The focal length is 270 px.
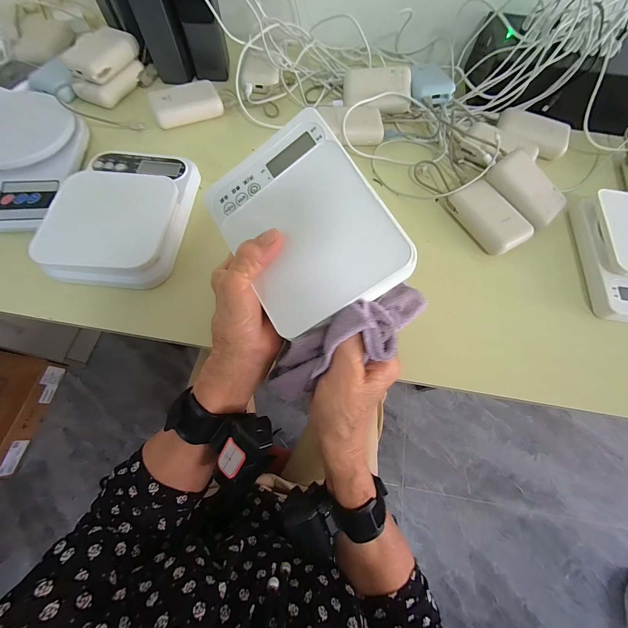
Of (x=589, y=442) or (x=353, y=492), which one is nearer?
(x=353, y=492)

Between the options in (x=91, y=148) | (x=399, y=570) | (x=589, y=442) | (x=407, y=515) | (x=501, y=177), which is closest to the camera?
(x=399, y=570)

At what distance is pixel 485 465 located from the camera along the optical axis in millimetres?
919

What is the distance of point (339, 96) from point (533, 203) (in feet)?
1.111

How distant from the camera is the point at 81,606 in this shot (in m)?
0.182

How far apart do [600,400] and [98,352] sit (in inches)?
56.01

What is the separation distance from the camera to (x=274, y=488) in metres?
0.428

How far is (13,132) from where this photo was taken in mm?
351

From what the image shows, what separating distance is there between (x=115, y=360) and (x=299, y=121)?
1.110m

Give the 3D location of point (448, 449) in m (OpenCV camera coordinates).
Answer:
(0.468, 0.471, 0.936)

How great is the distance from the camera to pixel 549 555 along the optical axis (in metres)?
0.832

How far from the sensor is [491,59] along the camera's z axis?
1.320 feet

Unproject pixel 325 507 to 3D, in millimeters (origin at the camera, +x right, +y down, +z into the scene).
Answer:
(10, 179, 248)

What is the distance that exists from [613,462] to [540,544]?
1.301ft

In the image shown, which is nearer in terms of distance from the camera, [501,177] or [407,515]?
[501,177]

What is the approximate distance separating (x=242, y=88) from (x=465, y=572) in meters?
1.339

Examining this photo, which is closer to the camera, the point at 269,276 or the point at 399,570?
the point at 269,276

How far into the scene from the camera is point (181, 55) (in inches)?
16.63

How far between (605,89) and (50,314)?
124.4 centimetres

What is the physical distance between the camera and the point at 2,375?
0.815 meters

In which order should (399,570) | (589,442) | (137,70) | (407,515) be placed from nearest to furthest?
(399,570)
(137,70)
(407,515)
(589,442)

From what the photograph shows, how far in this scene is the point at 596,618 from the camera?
0.779 meters

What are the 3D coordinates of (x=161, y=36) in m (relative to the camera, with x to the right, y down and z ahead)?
(-0.226, -0.411, 0.398)
